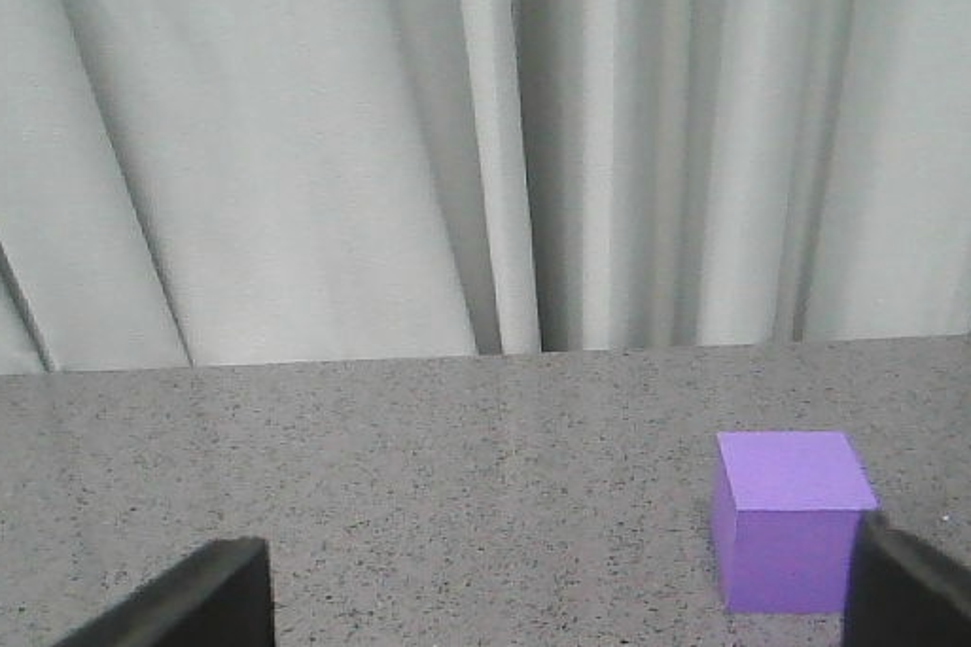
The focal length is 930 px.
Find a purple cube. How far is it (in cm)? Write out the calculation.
Location: (790, 490)
Edges: (794, 432), (794, 612)
Size in the image = 612 - 432 = 180 px
Actual size ~ 8.3 cm
Depth = focal length * actual size / size in the image = 930 * 8.3 / 180 = 42.9 cm
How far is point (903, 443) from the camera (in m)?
0.540
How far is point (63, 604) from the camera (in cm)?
44.2
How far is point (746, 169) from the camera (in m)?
0.596
